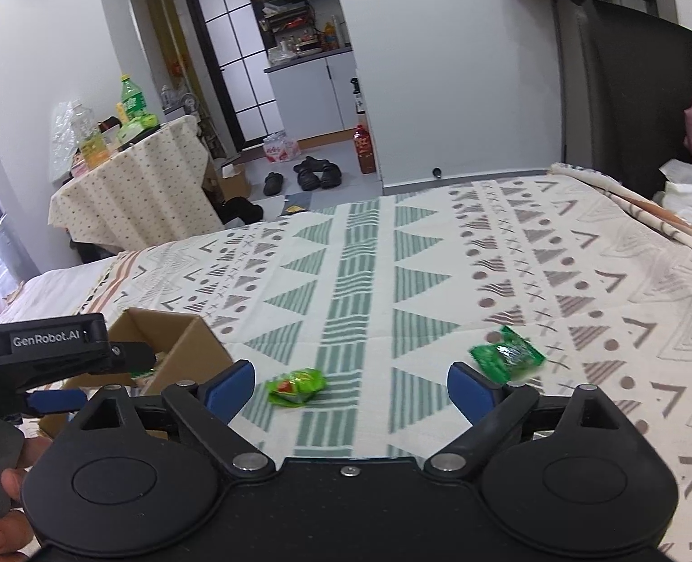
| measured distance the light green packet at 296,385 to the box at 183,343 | 112 millimetres |
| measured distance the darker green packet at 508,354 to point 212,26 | 3554 millimetres |
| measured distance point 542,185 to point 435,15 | 1085 millimetres |
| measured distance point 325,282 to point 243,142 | 3237 millimetres |
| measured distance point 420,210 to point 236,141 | 3201 millimetres |
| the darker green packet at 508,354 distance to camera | 263 millimetres |
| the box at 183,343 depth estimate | 270 millimetres |
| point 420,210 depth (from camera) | 535 millimetres |
